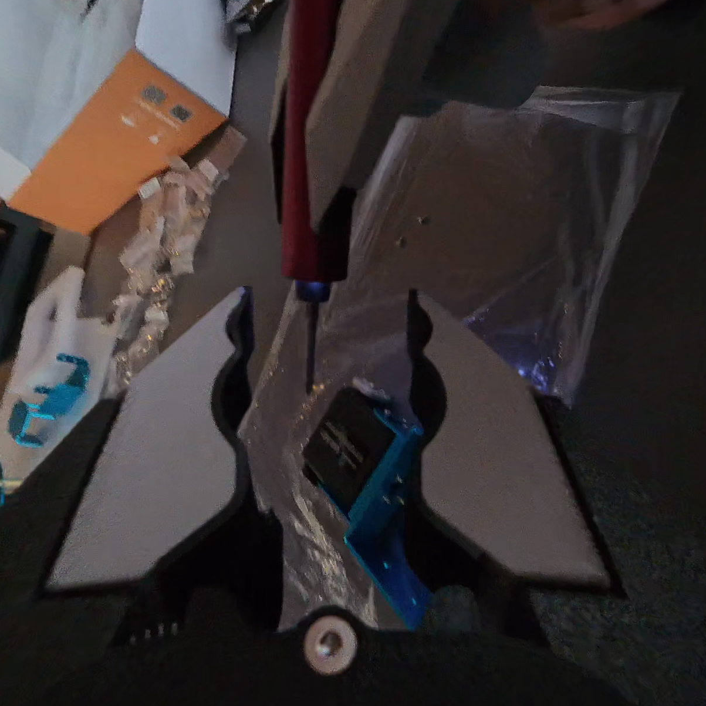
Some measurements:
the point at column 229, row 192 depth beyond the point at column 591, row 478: 28.9 centimetres
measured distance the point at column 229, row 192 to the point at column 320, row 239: 27.3 centimetres
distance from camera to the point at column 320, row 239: 12.7 centimetres
